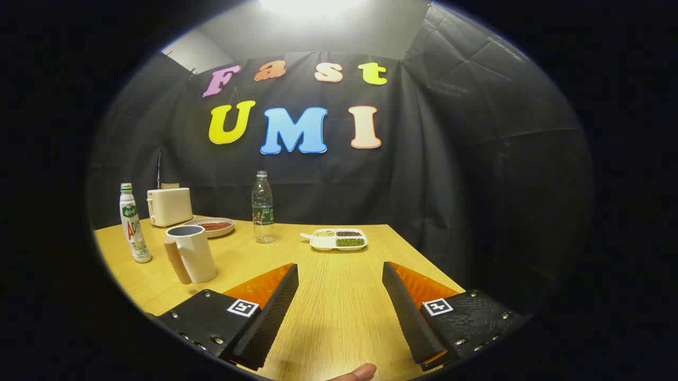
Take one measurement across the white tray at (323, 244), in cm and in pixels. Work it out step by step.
Actual size ≈ 15.0 cm
Edge pixels: (309, 240), (367, 239)
Apparent size = √((367 − 309)² + (240 − 239)²) = 58 px
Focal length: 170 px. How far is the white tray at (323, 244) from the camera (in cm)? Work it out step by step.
Depth = focal length × actual size ÷ apparent size = 170 × 15.0 ÷ 58 = 44.0 cm
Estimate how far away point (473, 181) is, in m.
0.643
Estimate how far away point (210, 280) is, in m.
0.204
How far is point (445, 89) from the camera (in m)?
0.668
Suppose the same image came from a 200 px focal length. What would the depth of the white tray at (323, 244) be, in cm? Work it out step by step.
Depth = focal length × actual size ÷ apparent size = 200 × 15.0 ÷ 58 = 51.7 cm
